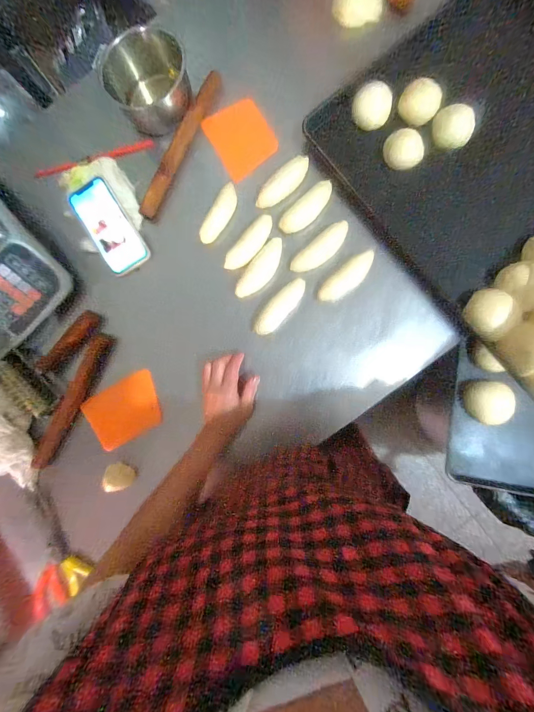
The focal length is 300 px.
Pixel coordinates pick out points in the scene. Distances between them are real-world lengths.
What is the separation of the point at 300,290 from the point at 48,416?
1.521ft

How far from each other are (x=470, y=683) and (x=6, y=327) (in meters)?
0.681

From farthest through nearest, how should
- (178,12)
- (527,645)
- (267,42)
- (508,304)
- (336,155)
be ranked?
(267,42) → (178,12) → (336,155) → (508,304) → (527,645)

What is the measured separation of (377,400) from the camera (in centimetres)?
46.1

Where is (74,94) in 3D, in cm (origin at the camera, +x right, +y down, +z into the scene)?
(-77.7, -105.4, 122.4)

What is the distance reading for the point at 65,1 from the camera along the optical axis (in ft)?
3.416

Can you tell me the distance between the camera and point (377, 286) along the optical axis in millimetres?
481

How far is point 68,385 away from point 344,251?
0.509 metres

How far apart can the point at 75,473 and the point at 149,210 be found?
46.2 cm

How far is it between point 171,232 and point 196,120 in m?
0.195

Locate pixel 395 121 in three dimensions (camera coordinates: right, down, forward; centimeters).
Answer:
(21.2, -38.9, 50.2)

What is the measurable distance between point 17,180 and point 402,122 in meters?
1.471

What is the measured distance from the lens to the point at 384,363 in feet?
1.545

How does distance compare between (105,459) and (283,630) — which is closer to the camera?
(283,630)

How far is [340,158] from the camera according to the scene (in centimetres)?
49.8

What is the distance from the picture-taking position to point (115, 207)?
0.505 metres

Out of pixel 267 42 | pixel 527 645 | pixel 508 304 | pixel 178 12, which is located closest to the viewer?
pixel 527 645

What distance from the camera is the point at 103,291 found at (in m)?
0.522

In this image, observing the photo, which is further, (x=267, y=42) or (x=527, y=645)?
(x=267, y=42)

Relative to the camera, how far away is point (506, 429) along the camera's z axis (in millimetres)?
665

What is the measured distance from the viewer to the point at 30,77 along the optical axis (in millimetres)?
1083

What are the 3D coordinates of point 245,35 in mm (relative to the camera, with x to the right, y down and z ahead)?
(-75, -1125, 1067)

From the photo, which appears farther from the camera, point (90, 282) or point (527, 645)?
point (90, 282)
